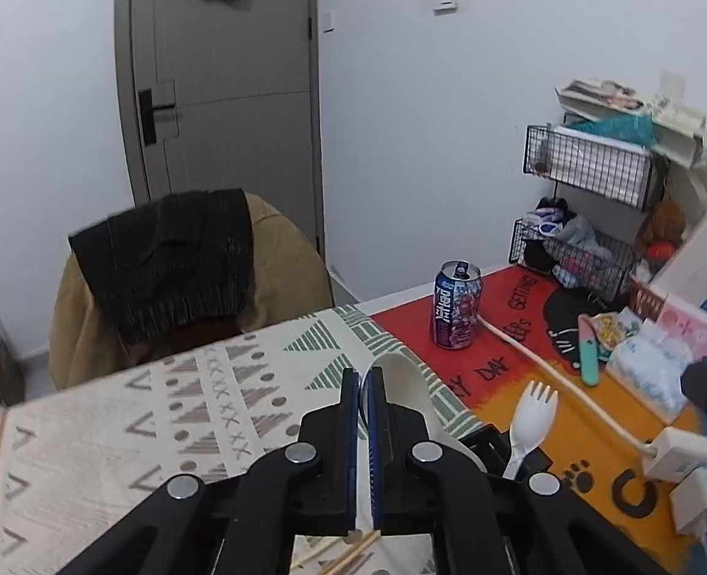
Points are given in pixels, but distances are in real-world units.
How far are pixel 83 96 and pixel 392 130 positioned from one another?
1.23 m

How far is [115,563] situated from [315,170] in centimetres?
185.6

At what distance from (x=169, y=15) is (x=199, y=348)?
1406mm

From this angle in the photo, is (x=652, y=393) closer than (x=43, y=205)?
Yes

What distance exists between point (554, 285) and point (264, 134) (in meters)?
1.39

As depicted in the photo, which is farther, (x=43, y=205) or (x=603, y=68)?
(x=43, y=205)

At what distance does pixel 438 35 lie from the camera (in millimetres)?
888

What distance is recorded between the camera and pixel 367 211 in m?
1.53

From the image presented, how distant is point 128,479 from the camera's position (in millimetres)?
314

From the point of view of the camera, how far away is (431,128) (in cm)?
105.4

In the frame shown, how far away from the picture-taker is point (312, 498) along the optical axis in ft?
0.23

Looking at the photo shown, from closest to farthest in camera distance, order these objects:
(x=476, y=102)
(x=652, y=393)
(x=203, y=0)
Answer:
(x=652, y=393)
(x=476, y=102)
(x=203, y=0)

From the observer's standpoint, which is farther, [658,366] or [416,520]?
[658,366]

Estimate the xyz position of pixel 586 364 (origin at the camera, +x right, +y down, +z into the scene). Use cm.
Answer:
(33.0, 11.1, 45.6)

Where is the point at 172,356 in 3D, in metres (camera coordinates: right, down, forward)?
(-0.283, 0.108, 0.537)

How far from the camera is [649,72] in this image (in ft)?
1.49

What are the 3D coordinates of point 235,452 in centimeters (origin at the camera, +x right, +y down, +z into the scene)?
(-12.7, 17.6, 36.3)

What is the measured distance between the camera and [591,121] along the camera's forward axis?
1.730ft

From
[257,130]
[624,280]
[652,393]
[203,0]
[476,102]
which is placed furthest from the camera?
[257,130]

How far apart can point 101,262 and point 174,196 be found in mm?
181

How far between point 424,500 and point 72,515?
1.360 feet

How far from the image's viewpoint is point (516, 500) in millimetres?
67

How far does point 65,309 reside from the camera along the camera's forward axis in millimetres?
470
